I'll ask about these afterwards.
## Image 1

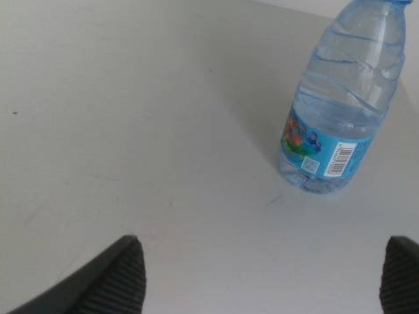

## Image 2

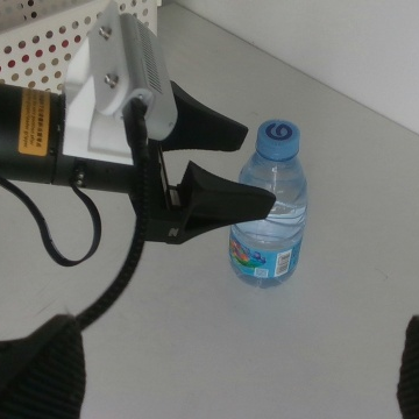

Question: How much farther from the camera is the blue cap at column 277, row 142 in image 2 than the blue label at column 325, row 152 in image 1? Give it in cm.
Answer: 9.9 cm

